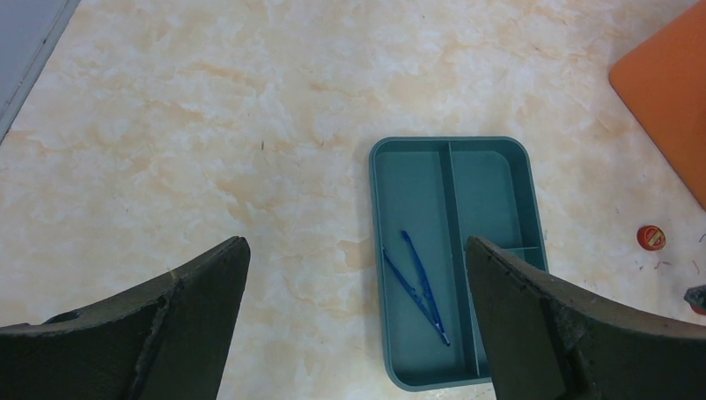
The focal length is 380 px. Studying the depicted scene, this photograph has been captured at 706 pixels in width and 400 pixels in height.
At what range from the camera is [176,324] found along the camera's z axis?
0.091 metres

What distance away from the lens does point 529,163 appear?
361 millimetres

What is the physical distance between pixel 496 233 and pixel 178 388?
33.0cm

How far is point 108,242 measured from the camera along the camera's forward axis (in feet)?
1.043

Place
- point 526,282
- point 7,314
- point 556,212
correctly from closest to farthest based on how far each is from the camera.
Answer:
point 526,282 < point 7,314 < point 556,212

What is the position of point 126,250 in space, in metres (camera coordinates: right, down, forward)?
(-0.190, 0.043, 0.318)

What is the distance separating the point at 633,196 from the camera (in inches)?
15.76

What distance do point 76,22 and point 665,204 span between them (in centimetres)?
62.7

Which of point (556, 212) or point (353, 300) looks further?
point (556, 212)

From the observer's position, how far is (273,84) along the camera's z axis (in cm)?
37.1

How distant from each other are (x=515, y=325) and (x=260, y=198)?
10.85 inches

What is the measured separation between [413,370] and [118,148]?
324mm

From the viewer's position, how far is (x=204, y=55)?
36.8cm

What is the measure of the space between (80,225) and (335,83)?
0.856 ft

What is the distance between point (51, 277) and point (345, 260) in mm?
240

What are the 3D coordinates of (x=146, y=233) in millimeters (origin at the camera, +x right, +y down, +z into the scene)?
(-176, 29, 324)

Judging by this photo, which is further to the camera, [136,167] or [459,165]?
[459,165]

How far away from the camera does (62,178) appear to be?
0.324 metres

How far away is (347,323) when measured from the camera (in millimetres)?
330

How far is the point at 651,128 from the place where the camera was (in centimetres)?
41.0

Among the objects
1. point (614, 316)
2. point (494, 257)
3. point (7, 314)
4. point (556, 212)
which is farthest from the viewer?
point (556, 212)

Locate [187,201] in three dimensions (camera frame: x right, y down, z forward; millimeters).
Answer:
(-146, 1, 335)

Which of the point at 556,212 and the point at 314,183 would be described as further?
the point at 556,212
